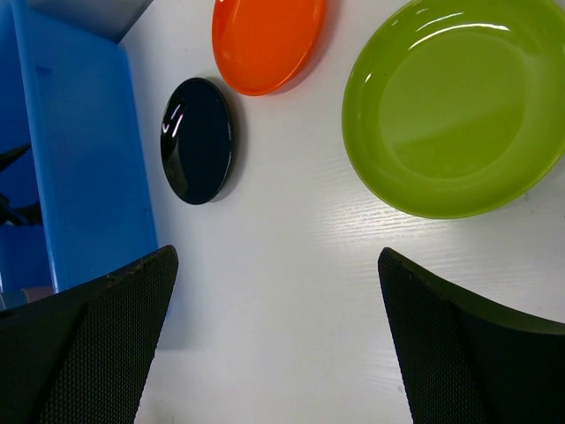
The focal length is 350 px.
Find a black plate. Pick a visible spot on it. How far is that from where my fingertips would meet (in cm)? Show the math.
Where the fingertips would meet: at (276, 254), depth ≈ 14.9 cm
Black plate: at (197, 130), depth ≈ 42.1 cm
Forward = object depth − fingertip depth = 42.1 − 14.9 = 27.2 cm
Right of the fingertips ≈ -10.7 cm
Down from the fingertips ≈ -11.5 cm
Distance = √(forward² + right² + down²) = √(27.2² + (-10.7)² + (-11.5)²) = 31.4 cm
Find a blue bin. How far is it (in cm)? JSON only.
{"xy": [65, 83], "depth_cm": 44.6}
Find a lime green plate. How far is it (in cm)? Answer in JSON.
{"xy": [454, 117], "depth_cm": 23.3}
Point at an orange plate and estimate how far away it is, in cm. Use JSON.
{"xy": [263, 39], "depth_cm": 34.1}
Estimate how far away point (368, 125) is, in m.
0.269
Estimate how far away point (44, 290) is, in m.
0.575
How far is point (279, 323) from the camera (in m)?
0.366
